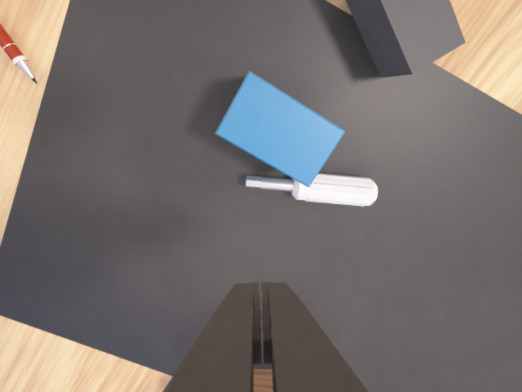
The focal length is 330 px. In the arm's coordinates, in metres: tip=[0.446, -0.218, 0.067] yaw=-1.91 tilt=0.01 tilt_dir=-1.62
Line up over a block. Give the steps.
Block: pixel (279, 130)
Spot straight below the gripper: (257, 198)
Offset right in the image: about 0.011 m
Offset up in the image: about 0.052 m
Image right, in the arm's axes = (cos(yaw), sin(yaw)) = (cos(-1.91), sin(-1.91)) = (-0.333, -0.943)
Image up, in the arm's axes = (-sin(yaw), cos(yaw)) = (0.943, -0.333)
Move = offset right * image right + offset up * image up = 0.011 * (-0.333, -0.943) + 0.052 * (0.943, -0.333) = (0.045, -0.028) m
New position = tip + move = (0.446, -0.218) + (0.045, -0.028) = (0.491, -0.246) m
Length of the move = sqrt(0.045^2 + (-0.028)^2) = 0.053 m
Lined up to begin with (within 0.02 m)? 0.053 >= 0.02, so no
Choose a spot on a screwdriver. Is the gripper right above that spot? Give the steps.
Screwdriver: pixel (323, 189)
Spot straight below the gripper: (257, 198)
Offset right in the image: about 0.041 m
Offset up in the image: about 0.011 m
Image right, in the arm's axes = (cos(yaw), sin(yaw)) = (cos(-1.91), sin(-1.91)) = (-0.333, -0.943)
Image up, in the arm's axes = (-sin(yaw), cos(yaw)) = (0.943, -0.333)
Move = offset right * image right + offset up * image up = 0.041 * (-0.333, -0.943) + 0.011 * (0.943, -0.333) = (-0.003, -0.042) m
New position = tip + move = (0.446, -0.218) + (-0.003, -0.042) = (0.443, -0.260) m
Length of the move = sqrt((-0.003)^2 + (-0.042)^2) = 0.042 m
Lined up (within 0.02 m)? 0.042 >= 0.02, so no
